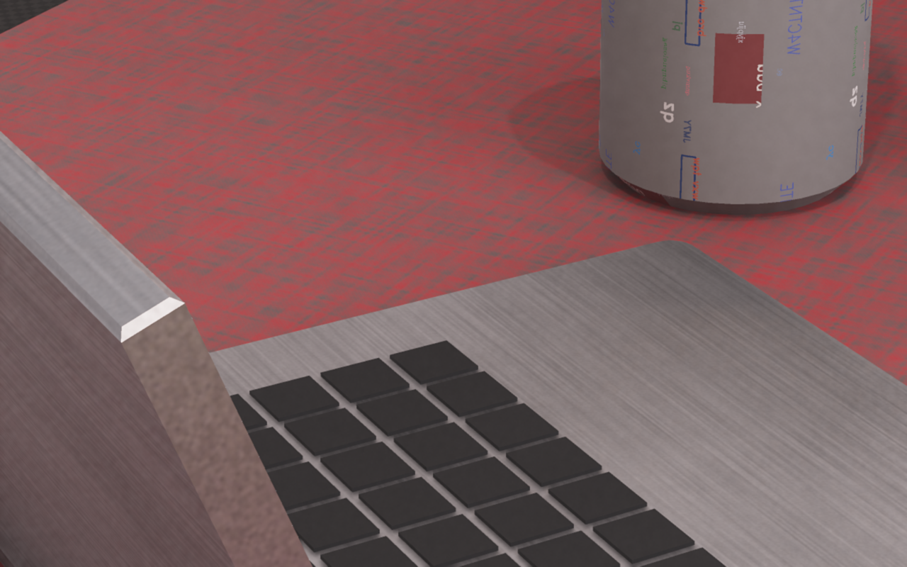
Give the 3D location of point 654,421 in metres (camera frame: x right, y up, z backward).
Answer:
(0.047, -0.032, -0.645)

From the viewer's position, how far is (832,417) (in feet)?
2.118

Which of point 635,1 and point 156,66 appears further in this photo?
point 156,66

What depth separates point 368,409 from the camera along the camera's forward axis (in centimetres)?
64.9

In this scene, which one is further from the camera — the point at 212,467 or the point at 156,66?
the point at 156,66

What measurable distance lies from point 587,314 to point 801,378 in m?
0.061

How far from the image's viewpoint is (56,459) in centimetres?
40.7

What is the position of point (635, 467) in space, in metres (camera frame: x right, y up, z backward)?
(0.041, -0.042, -0.625)

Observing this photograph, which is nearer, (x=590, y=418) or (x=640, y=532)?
(x=640, y=532)

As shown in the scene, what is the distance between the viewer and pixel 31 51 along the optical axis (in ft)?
2.959

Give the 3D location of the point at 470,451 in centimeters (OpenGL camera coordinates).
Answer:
(0.4, -3.8, -63.0)

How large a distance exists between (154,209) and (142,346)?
498mm

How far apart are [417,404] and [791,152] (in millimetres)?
169

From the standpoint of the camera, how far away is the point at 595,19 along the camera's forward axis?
3.037 ft

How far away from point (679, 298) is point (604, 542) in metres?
0.124

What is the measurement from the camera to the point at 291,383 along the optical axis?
26.03 inches

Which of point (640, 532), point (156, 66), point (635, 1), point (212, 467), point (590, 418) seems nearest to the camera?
point (212, 467)

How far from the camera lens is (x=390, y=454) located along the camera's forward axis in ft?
2.063

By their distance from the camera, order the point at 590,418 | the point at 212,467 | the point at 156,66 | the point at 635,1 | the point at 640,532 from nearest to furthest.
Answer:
the point at 212,467, the point at 640,532, the point at 590,418, the point at 635,1, the point at 156,66

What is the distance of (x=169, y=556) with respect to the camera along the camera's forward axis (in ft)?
1.160

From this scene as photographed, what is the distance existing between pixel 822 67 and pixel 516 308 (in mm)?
125

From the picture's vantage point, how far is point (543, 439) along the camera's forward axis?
0.637 metres

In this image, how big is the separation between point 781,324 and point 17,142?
0.861 ft
